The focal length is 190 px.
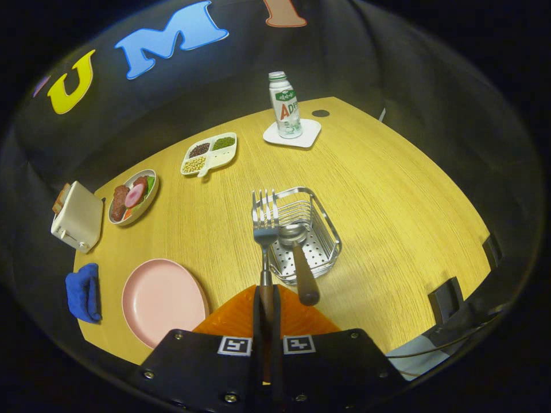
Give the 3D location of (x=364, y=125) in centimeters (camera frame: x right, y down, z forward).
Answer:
(23.8, -25.0, 42.2)

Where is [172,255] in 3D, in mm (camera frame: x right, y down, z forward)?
(-193, 104, 304)

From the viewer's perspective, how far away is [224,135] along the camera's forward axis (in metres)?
0.515

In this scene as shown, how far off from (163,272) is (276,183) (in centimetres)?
28.0

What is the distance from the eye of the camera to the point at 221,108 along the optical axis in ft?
1.825

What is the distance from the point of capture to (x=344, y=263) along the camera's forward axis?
0.234 meters

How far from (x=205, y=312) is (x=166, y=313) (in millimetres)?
99

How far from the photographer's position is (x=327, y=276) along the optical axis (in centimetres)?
22.8

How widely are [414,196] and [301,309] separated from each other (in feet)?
0.974

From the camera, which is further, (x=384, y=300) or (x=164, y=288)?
(x=164, y=288)

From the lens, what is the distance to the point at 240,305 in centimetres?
10.4

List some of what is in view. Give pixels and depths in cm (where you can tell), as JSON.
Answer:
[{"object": "toaster", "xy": [77, 217]}, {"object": "pink plate", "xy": [160, 301], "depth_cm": 23.6}, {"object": "spoon", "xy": [298, 252]}, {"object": "white coaster", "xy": [306, 137], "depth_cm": 41.6}, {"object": "bottle", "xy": [284, 105], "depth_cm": 35.6}, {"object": "wire cutlery holder", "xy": [319, 221]}]

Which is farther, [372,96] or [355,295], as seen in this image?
[372,96]

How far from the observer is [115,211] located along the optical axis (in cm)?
38.6

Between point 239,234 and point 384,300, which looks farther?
point 239,234

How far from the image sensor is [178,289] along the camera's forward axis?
24.6cm

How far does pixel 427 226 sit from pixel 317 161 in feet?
0.834

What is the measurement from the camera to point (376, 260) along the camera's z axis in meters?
0.223
